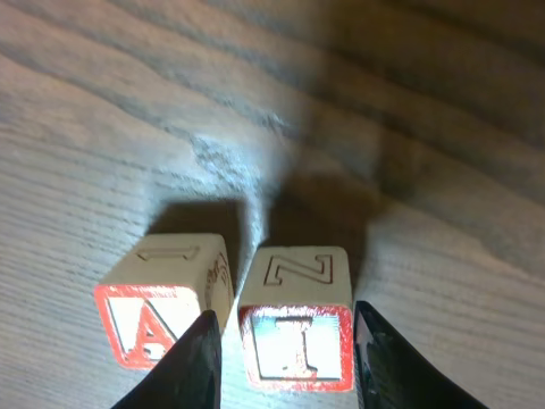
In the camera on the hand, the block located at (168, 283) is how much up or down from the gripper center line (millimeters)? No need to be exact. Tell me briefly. Just 12 millimetres up.
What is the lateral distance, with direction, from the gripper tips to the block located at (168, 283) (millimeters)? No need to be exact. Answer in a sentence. My estimate is 28 millimetres left.
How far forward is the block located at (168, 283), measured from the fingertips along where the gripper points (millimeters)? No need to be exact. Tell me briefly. 7 millimetres or so.
